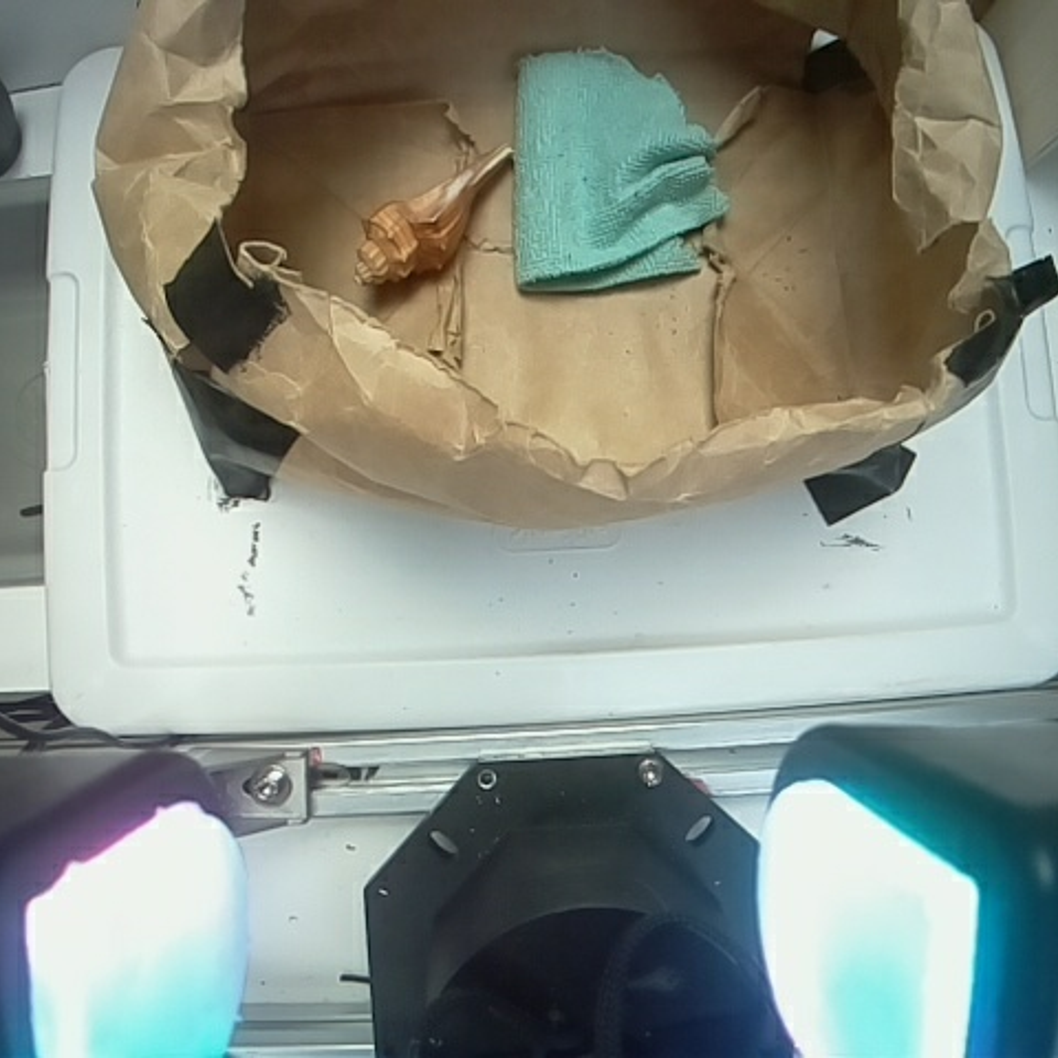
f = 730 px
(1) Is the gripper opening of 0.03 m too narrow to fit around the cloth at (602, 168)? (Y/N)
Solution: Y
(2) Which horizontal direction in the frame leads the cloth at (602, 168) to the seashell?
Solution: left
